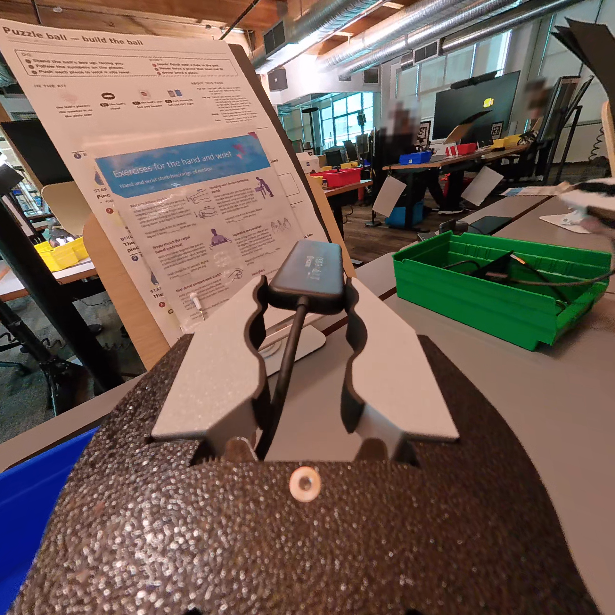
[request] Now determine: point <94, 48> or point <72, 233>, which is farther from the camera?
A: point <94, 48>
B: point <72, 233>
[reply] B
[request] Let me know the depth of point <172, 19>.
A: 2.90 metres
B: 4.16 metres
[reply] B
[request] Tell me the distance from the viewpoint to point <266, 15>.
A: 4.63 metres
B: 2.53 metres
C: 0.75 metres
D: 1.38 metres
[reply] A
